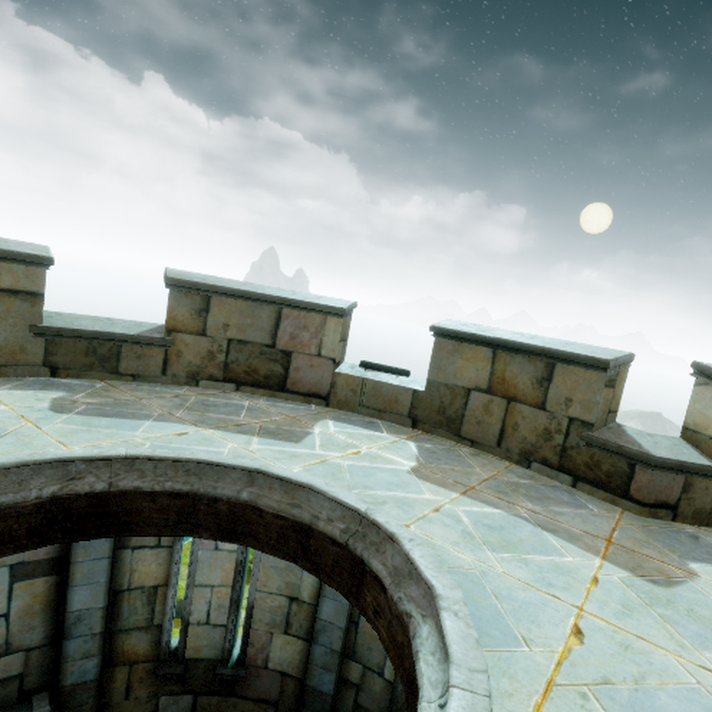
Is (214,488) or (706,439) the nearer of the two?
(214,488)

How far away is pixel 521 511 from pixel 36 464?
3.82 m

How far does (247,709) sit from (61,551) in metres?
3.86

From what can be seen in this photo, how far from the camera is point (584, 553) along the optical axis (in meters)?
3.33

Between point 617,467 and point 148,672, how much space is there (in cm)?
727

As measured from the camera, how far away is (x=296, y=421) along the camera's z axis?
564cm

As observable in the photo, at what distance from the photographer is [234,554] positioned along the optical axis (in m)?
6.94

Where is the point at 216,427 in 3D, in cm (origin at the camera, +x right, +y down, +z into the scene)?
(-146, 77, 494)

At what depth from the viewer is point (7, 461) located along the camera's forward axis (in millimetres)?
3310

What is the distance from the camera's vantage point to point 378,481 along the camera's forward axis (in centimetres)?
413

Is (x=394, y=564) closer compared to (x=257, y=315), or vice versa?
(x=394, y=564)

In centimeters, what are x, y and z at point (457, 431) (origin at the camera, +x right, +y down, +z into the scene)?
(132, 99, 584)

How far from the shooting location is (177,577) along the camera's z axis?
22.5 ft

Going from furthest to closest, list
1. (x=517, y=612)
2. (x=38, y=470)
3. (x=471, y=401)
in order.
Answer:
(x=471, y=401), (x=38, y=470), (x=517, y=612)

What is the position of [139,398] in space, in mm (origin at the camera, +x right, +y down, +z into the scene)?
(-2505, 517, 5546)

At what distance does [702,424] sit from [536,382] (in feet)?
5.52

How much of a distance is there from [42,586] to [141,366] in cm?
312

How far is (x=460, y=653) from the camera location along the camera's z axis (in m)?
2.05

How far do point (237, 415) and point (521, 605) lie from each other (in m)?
3.81

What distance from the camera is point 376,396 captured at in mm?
6376

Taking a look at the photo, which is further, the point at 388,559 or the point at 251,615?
the point at 251,615

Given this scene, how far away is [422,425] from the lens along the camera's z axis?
612 cm

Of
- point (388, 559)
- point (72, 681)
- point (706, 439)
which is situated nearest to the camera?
point (388, 559)
